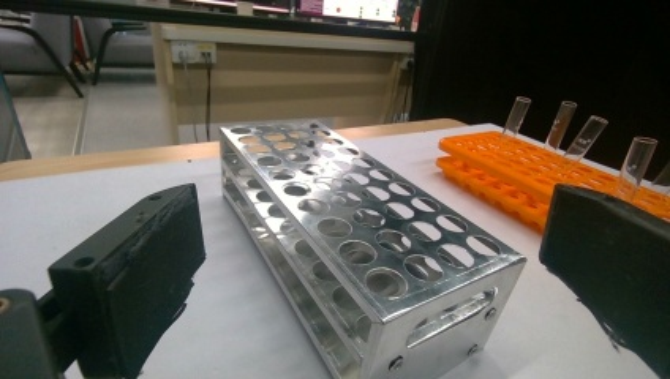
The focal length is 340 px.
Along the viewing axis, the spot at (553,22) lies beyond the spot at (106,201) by 81.4 cm.
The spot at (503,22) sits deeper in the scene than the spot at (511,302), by 102.6 cm.
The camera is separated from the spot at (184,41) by 137.4 cm.
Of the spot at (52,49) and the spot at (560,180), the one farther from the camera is the spot at (52,49).
